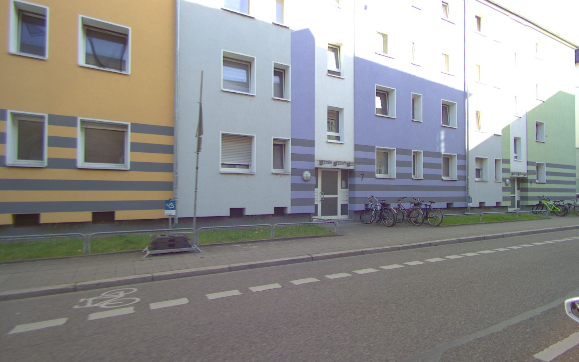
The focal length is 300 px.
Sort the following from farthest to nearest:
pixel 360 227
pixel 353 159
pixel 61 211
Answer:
pixel 353 159, pixel 360 227, pixel 61 211

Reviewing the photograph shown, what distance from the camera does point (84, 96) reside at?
27.4ft

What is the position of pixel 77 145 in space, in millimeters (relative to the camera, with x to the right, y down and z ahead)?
(-6105, -1035, 8473)

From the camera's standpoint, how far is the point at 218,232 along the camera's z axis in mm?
8734

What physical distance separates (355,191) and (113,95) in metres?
9.50

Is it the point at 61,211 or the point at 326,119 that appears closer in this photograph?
the point at 61,211

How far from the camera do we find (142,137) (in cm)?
905

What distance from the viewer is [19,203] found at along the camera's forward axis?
24.9 ft

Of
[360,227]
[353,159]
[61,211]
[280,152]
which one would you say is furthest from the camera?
[353,159]

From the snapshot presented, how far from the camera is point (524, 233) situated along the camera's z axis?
10714 millimetres

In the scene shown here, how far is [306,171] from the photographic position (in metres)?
11.7

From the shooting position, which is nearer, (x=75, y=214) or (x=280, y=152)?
(x=75, y=214)

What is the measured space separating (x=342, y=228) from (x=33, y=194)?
899cm

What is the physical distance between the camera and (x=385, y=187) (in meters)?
13.8

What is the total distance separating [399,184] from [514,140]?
1106cm

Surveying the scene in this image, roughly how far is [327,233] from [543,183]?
2039cm

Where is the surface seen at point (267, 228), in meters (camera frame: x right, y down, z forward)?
(-0.80, 1.39, 9.53)

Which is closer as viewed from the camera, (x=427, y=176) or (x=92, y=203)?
(x=92, y=203)

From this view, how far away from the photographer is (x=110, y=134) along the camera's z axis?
353 inches

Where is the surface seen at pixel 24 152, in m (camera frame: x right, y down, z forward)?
(-7.15, -0.78, 7.95)

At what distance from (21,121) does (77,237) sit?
11.2 feet

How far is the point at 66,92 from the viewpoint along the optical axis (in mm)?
8115

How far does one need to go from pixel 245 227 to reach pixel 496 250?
699 cm
